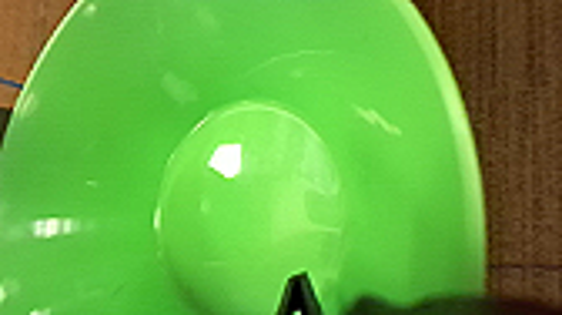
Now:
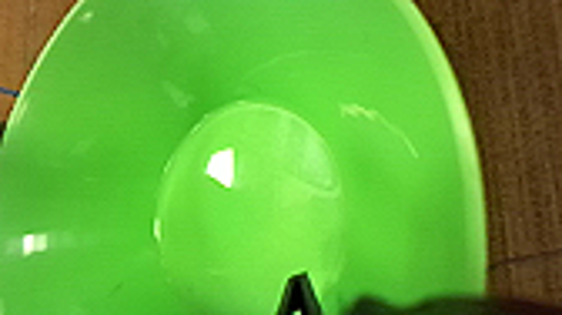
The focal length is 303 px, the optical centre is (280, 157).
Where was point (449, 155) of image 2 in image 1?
on the gripper
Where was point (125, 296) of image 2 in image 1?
out of view
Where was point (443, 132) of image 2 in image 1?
on the gripper
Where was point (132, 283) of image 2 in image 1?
out of view
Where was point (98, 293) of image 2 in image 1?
out of view
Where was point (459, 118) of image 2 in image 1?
on the gripper
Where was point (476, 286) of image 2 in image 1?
on the gripper
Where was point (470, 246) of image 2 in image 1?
on the gripper
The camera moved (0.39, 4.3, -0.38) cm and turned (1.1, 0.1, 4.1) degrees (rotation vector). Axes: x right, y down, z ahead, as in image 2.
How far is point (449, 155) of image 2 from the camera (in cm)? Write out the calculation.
In image 1: it moves with the camera, so can't triangulate
Depth ≈ 7.1 cm
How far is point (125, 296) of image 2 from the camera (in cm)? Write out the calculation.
In image 1: out of view, so can't triangulate
Depth ≈ 18.4 cm
